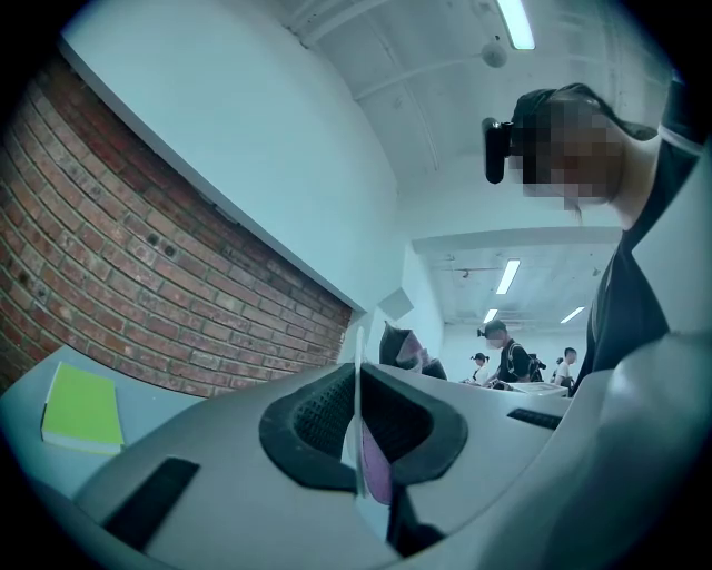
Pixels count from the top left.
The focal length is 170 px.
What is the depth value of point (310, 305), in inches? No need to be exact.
Approximately 36 in
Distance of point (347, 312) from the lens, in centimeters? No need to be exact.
Approximately 120 cm
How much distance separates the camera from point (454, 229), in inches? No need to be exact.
Approximately 50 in
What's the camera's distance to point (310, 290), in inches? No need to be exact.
Approximately 37 in
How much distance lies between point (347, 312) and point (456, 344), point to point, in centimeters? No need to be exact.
Approximately 499 cm
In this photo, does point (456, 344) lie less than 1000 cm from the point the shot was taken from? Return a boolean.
True
